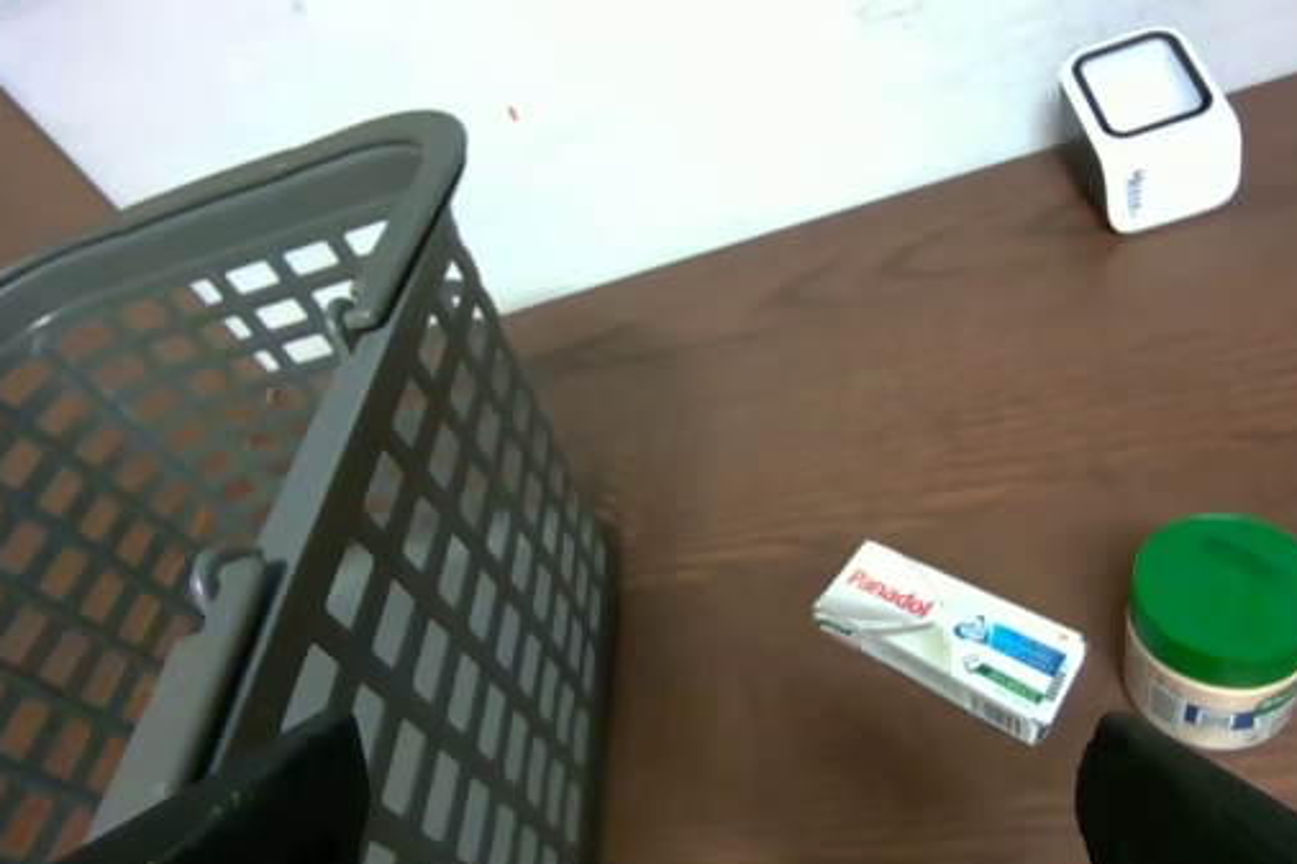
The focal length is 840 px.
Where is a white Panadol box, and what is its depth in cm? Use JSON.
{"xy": [954, 637], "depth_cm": 39.0}
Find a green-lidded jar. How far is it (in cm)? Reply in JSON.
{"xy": [1226, 603], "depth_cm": 30.6}
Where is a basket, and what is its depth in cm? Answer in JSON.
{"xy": [260, 465], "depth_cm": 47.1}
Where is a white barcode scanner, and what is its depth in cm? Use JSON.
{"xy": [1154, 129], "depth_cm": 54.3}
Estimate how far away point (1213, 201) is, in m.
0.559
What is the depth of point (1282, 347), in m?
0.477
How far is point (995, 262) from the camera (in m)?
0.603
